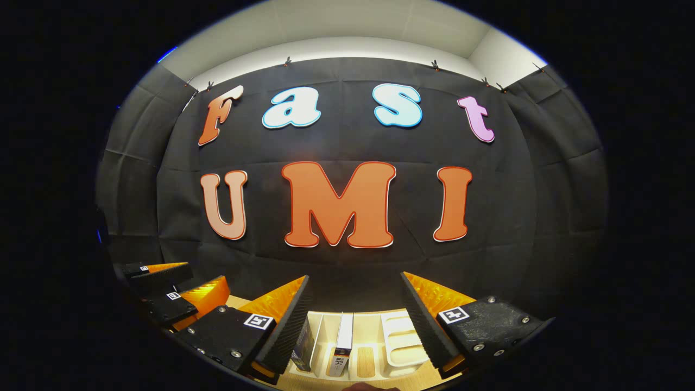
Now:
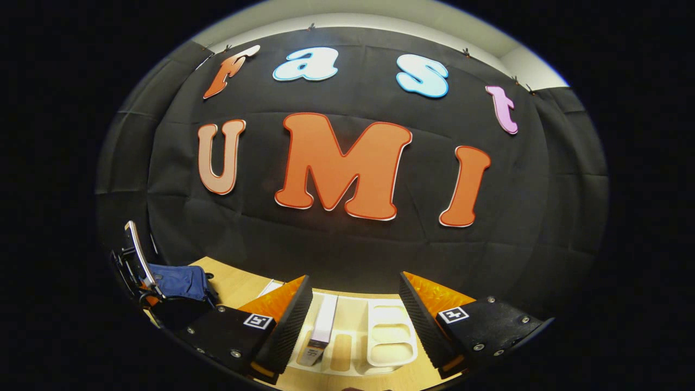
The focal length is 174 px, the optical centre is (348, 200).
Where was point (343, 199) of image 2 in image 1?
[345, 234]
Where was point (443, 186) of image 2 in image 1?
[431, 208]
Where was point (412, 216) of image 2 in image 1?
[408, 239]
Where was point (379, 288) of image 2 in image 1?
[389, 305]
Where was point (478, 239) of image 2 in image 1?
[475, 247]
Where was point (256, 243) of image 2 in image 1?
[273, 279]
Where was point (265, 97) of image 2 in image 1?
[260, 146]
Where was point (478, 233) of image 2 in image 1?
[473, 242]
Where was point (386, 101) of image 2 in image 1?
[368, 139]
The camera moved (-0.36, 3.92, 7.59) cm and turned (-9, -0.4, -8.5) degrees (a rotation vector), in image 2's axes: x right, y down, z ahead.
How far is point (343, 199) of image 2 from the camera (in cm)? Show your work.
Match in image 1: (345, 234)
Lens distortion: small
Corrected for the turn = (345, 234) rotated by (9, 0.4, 8.5) degrees = (343, 206)
Parallax in y = 206 − 199 = 7 px, too small to triangulate
Depth by eye ≈ 49.7 cm
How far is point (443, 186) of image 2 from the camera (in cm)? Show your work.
Match in image 1: (431, 208)
Lens distortion: too large to triangulate
Depth by eye ≈ 49.2 cm
